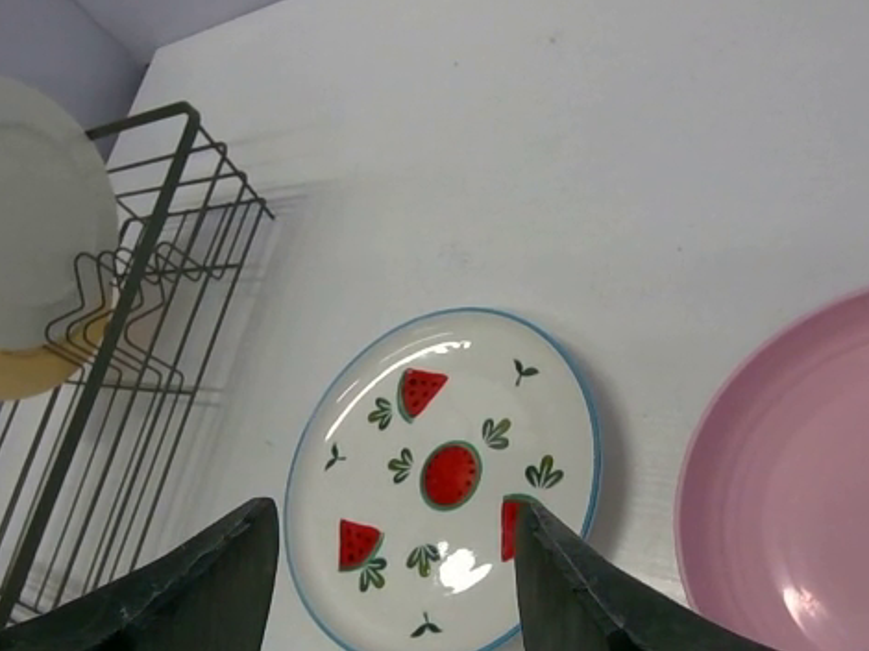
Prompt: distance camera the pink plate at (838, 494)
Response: 30.0 centimetres

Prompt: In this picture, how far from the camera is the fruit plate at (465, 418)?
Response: 41.6 centimetres

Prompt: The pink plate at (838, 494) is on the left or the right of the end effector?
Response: right

